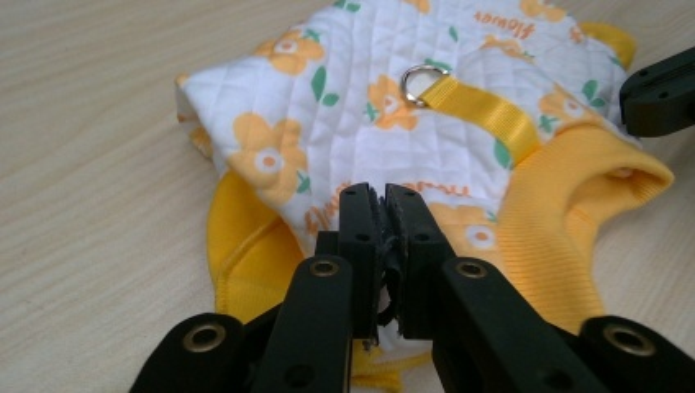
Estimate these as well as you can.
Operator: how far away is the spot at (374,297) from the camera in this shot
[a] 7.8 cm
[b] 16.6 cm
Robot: [a]
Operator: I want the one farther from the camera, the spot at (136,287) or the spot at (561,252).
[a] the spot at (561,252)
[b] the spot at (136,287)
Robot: [b]
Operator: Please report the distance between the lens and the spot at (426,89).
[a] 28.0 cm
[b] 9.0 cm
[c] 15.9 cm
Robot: [c]
